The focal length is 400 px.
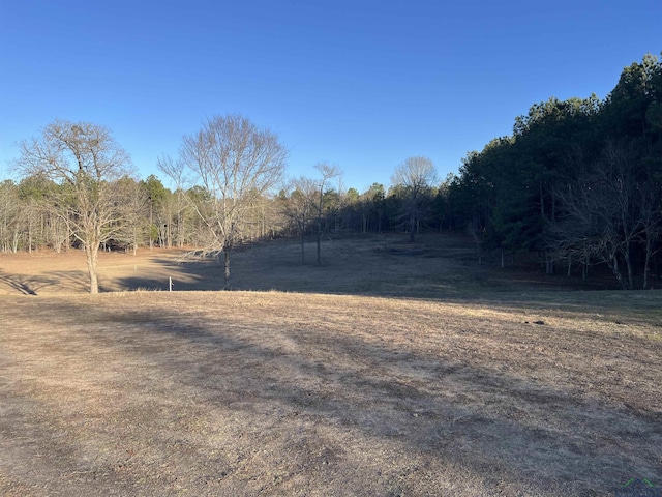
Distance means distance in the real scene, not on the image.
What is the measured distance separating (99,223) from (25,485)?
19.5m

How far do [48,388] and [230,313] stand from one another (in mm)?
5448

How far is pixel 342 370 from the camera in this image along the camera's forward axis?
5.30 meters

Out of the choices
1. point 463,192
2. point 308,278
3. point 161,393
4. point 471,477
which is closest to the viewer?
point 471,477

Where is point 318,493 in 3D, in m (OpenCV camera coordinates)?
(-0.08, 1.60, 2.64)

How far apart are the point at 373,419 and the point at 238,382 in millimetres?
1899

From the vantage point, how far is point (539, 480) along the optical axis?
275 cm

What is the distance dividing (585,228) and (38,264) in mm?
54047

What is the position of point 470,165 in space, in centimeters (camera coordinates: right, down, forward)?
(1879, -1125, 5434)

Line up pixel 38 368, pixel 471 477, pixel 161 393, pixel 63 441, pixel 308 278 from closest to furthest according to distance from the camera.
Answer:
pixel 471 477 → pixel 63 441 → pixel 161 393 → pixel 38 368 → pixel 308 278

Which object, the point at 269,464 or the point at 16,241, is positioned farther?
the point at 16,241

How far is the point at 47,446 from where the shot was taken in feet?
10.9

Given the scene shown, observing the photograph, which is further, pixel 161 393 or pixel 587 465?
pixel 161 393

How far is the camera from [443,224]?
79312mm

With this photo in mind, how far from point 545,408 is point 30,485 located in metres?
4.35

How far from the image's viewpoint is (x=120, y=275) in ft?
114

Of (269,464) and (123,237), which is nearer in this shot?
(269,464)

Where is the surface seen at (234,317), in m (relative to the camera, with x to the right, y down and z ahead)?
(-2.27, 1.62, 9.45)

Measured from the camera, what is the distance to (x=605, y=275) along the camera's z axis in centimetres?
2883

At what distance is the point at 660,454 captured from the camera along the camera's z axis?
3.07 meters

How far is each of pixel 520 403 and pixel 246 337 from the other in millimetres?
4711

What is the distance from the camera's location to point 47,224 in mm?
64062

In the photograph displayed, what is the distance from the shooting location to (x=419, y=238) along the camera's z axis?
63.3m
